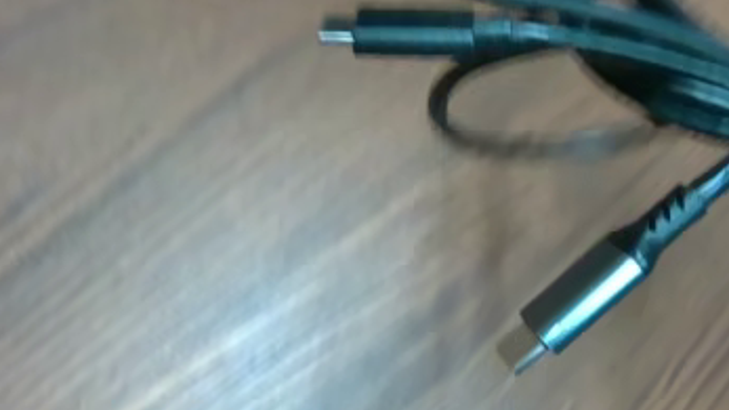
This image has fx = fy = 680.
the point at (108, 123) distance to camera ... 15.1 inches
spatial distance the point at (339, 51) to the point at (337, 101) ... 1.4 inches
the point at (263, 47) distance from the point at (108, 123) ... 3.8 inches
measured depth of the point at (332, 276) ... 14.2 inches
